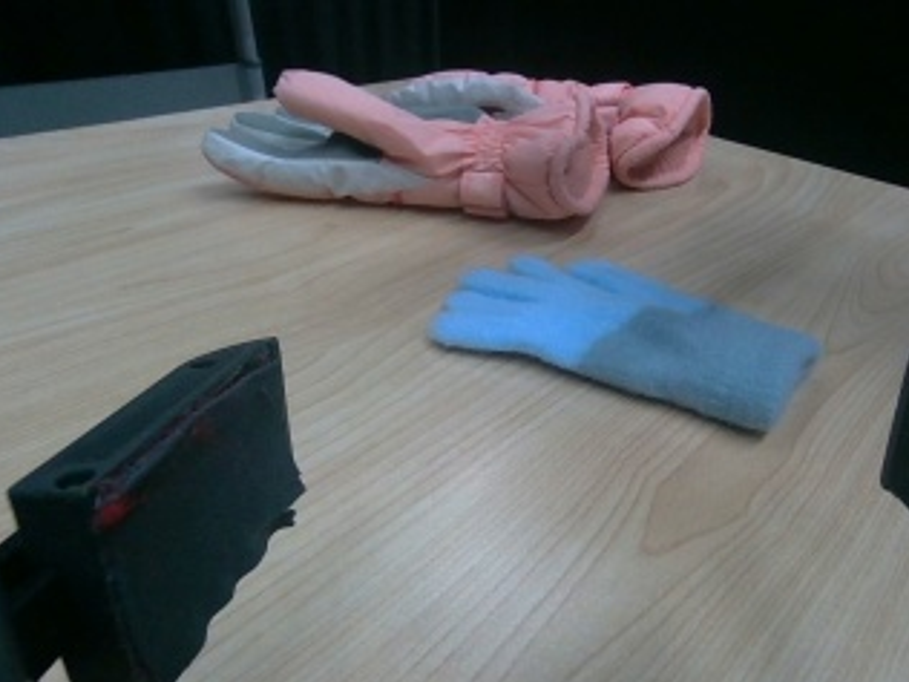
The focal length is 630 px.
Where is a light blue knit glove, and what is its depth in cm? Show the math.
Pixel: (591, 317)
Edge pixels: (458, 285), (802, 379)
Apparent size = √((802 − 458)² + (379 − 285)²) = 357 px
Real size ≈ 13.3 cm
Depth = focal length × real size / apparent size = 630 × 13.3 / 357 = 23.5 cm
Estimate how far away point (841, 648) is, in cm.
14.0
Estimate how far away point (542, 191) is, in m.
0.295
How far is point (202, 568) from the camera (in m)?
0.069
